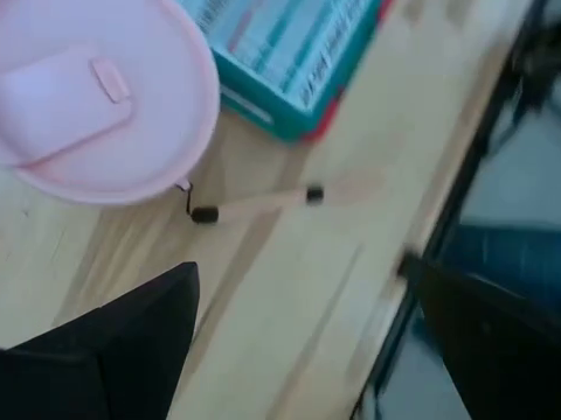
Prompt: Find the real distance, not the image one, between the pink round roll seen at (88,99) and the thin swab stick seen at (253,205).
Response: 5.2 inches.

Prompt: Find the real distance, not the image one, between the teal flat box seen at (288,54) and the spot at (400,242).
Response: 6.8 inches.

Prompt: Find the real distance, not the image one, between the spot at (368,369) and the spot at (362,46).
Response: 9.4 inches.

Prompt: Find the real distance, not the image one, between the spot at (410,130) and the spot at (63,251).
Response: 10.2 inches.

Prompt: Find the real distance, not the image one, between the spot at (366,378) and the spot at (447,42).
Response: 11.1 inches.

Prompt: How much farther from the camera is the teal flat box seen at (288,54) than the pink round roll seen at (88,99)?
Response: 2.7 inches.

